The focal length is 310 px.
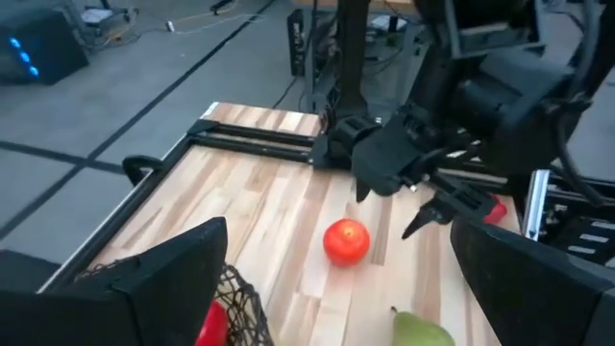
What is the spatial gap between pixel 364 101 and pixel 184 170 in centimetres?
42.7

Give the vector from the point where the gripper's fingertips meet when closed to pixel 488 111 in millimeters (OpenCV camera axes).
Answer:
(111, -63, 100)

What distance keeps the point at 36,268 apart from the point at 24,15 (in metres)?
2.542

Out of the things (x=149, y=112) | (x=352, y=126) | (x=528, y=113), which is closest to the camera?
(x=528, y=113)

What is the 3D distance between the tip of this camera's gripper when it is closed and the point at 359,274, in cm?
43.1

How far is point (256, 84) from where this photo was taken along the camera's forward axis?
8.887 ft

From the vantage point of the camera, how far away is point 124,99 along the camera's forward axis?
263.2 cm

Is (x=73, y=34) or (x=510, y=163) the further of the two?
(x=73, y=34)

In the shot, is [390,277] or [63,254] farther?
[63,254]

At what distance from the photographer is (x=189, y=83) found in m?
2.776

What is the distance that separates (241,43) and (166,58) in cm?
78.6

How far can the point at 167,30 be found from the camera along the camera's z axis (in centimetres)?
376.4

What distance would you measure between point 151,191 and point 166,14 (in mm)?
4327

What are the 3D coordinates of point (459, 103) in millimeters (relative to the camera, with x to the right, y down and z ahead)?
(114, -55, 236)

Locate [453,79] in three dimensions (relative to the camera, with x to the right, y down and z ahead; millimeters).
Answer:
(114, -78, 248)

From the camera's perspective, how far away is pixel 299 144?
0.742 m

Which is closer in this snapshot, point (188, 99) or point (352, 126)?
point (352, 126)

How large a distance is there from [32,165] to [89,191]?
1.910 ft

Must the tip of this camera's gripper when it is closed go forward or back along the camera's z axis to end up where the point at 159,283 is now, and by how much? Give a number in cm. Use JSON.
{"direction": "back", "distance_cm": 4.0}

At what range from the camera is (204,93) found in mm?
2626

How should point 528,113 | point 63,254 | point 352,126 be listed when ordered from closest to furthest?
point 528,113, point 352,126, point 63,254

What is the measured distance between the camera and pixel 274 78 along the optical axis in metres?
2.767

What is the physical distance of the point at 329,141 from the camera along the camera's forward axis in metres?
0.676

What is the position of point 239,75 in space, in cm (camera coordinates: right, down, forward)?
(-64.8, -92.0, 284.1)

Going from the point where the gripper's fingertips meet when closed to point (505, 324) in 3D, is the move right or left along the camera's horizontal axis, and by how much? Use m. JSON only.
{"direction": "right", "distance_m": 0.041}

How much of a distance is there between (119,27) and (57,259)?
3.348m

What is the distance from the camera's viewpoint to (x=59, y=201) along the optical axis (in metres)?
1.800
